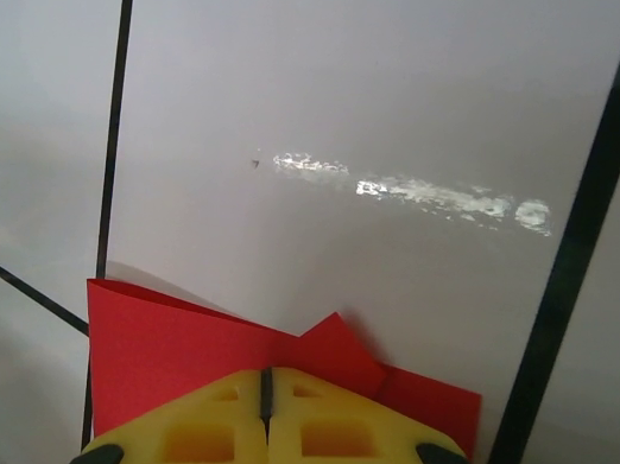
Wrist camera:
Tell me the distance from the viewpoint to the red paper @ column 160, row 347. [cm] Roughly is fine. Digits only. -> 11
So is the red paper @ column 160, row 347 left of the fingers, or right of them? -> left
